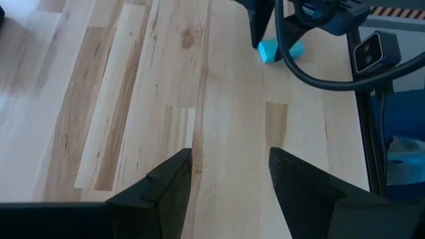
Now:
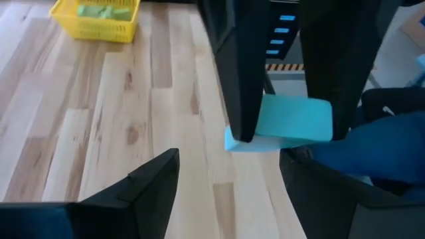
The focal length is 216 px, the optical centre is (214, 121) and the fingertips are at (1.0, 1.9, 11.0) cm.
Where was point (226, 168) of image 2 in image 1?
[283, 89]
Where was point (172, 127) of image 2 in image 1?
[231, 38]
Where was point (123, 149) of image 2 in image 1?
[177, 52]
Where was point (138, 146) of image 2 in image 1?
[193, 51]
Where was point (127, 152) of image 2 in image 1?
[182, 55]
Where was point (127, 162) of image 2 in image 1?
[182, 66]
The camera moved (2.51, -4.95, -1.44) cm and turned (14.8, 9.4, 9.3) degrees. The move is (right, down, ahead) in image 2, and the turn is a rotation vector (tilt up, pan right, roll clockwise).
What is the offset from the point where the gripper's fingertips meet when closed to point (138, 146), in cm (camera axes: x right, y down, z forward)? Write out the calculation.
In image 1: (193, 51)
Lens distortion: small
With the camera's turn undone = (193, 51) rotated by (-14.8, -9.4, -9.3) degrees = (152, 115)
Shift in y = 115 - 146 = -31 px
Pixels from centre = 115 - 121 = -6 px
Depth = (focal length * move down - pixels from centre * move ahead) / shift = (216 * (-4.95) - (-6) * (-1.44)) / (-31) = (-1069.2 - 8.64) / (-31) = -1077.84 / (-31) = 34.8 cm
Right of the camera = (x - centre x) * depth / focal length = (138 - 214) * 34.8 / 216 = -12.2 cm
Down from the camera = (y - centre y) * depth / focal length = (146 - 121) * 34.8 / 216 = 4.0 cm
From the fingertips = (right, down, depth) - fingertips = (-12.2, 4.0, 34.8) - (1.0, 1.9, 11.0) = (-13.2, 2.1, 23.8) cm
Would the fingertips close on that exact spot? no
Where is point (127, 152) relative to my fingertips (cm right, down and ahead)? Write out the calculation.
In image 1: (182, 55)
Lens distortion: small
With the camera's turn undone = (182, 55) rotated by (-14.8, -9.4, -9.3) degrees = (141, 120)
Shift in y = 120 - 152 = -32 px
Pixels from centre = 120 - 121 = -1 px
Depth = (focal length * move down - pixels from centre * move ahead) / shift = (216 * (-4.95) - (-1) * (-1.44)) / (-32) = (-1069.2 - 1.44) / (-32) = -1070.64 / (-32) = 33.5 cm
Right of the camera = (x - centre x) * depth / focal length = (127 - 214) * 33.5 / 216 = -13.5 cm
Down from the camera = (y - centre y) * depth / focal length = (152 - 121) * 33.5 / 216 = 4.8 cm
From the fingertips = (right, down, depth) - fingertips = (-13.5, 4.8, 33.5) - (1.0, 1.9, 11.0) = (-14.5, 2.9, 22.5) cm
Would the fingertips close on that exact spot? no
